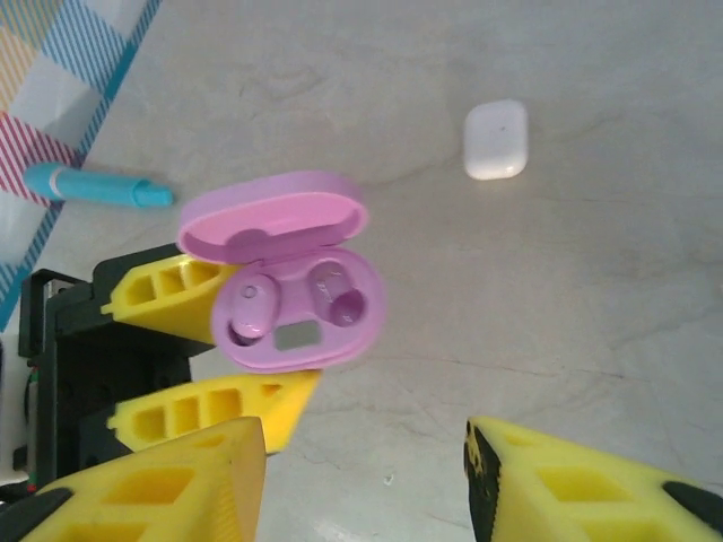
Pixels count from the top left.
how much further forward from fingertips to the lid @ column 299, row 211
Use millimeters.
The lid @ column 299, row 211 is 67 mm ahead.
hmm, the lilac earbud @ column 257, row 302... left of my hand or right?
Going by the photo, left.
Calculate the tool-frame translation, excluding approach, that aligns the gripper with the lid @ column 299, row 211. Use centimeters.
In the gripper's frame, pointing the fingers straight at the lid @ column 299, row 211 calls for a shift of 2.0 cm left and 2.7 cm up.
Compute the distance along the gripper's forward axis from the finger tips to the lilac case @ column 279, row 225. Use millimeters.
Looks like 77 mm.
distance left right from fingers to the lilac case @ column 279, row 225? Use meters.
Roughly 0.028 m left for the lilac case @ column 279, row 225.
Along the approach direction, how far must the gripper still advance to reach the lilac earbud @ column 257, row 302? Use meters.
That'd be 0.058 m.
